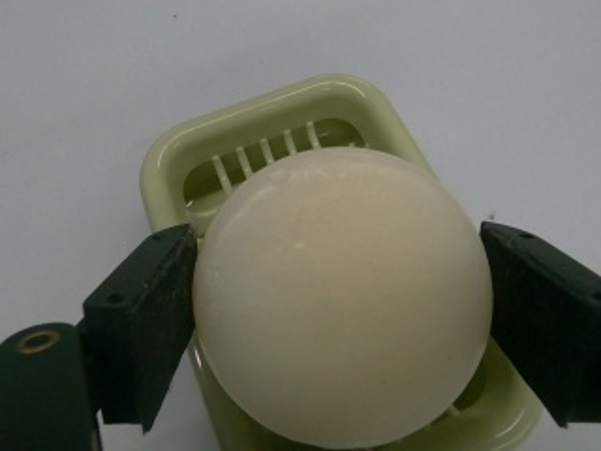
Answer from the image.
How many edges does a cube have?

Twelve edges

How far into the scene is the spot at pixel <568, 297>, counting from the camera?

approximately 70 millimeters

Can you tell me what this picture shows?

A gripper's two dark jaws are on either side of a smooth, round, cream-coloured object above a pale green slotted dish on a plain light surface.

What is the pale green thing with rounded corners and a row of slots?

It looks like a plastic soap dish.

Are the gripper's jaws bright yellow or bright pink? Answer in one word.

Neither

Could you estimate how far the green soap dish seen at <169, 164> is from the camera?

approximately 128 millimeters

